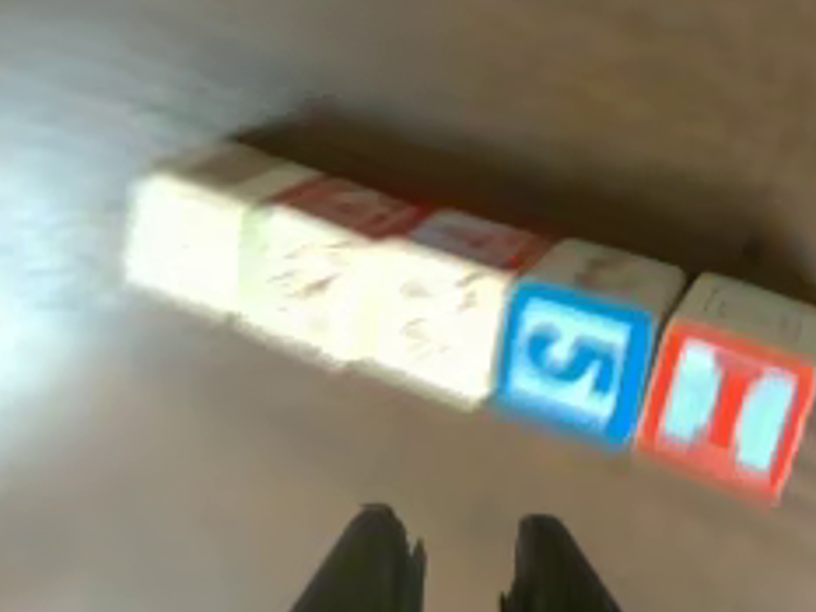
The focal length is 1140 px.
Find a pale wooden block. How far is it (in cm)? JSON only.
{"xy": [194, 204], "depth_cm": 26.3}
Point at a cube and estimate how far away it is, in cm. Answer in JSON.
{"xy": [590, 299], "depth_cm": 23.0}
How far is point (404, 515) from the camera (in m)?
0.295
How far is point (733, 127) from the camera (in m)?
0.240
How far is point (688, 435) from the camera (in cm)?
22.6
